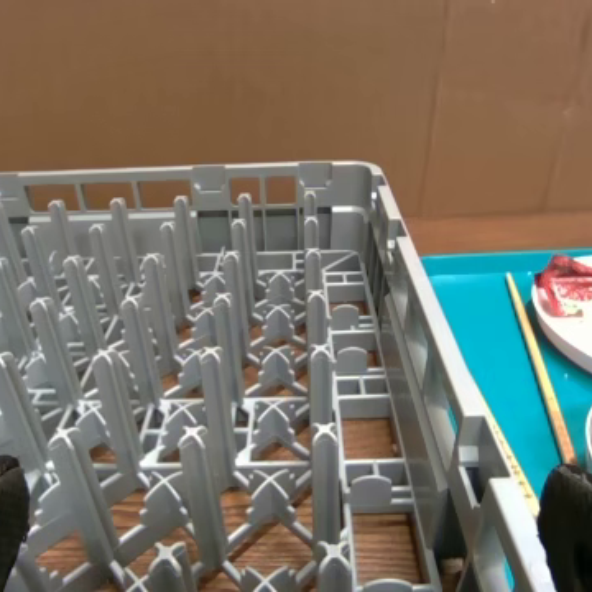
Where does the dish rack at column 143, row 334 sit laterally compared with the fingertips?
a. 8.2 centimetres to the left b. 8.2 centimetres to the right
a
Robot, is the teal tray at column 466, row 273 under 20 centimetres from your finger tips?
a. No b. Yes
a
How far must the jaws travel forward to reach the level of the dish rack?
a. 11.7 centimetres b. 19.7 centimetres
b
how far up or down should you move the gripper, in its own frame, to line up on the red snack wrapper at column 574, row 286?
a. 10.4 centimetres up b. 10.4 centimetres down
b
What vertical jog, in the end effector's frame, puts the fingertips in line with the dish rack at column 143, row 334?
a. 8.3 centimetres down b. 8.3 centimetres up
a
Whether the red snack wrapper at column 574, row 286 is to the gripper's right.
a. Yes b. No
a
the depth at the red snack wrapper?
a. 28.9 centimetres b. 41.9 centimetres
b
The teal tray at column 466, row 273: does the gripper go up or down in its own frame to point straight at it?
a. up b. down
b
